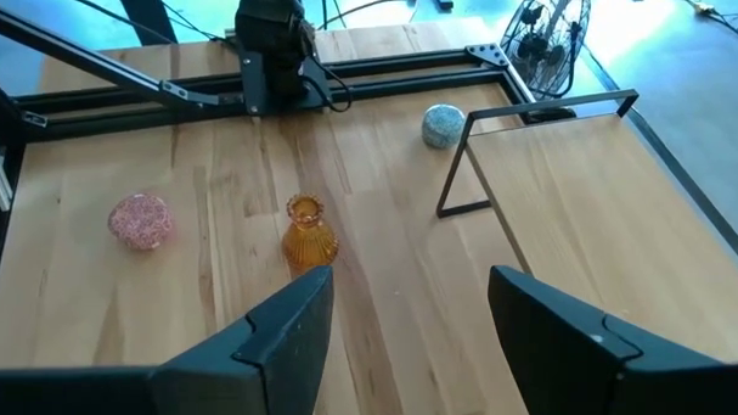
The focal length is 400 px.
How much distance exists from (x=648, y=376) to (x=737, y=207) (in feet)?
7.21

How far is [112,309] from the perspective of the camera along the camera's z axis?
43.8 cm

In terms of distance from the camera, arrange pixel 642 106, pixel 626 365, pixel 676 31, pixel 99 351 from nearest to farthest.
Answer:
pixel 626 365, pixel 99 351, pixel 642 106, pixel 676 31

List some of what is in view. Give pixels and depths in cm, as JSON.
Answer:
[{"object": "amber holder", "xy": [306, 231], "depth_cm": 44.6}]

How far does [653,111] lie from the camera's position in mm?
1911

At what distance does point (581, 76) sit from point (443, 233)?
194.5 cm

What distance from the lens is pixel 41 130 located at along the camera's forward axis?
0.54 m

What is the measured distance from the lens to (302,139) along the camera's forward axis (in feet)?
1.92

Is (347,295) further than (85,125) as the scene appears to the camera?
No

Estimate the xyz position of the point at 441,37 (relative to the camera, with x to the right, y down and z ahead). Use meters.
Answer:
(0.134, -0.312, 0.720)

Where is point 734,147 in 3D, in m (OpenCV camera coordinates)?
(1.744, -0.284, 1.809)

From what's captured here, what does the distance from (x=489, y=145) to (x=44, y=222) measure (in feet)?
1.75

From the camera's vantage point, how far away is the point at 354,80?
0.65 meters

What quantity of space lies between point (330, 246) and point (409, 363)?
0.16m

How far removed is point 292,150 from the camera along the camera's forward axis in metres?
0.57

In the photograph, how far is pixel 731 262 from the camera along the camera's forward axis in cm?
34.5

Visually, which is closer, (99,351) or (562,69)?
(99,351)

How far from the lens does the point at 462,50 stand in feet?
2.26
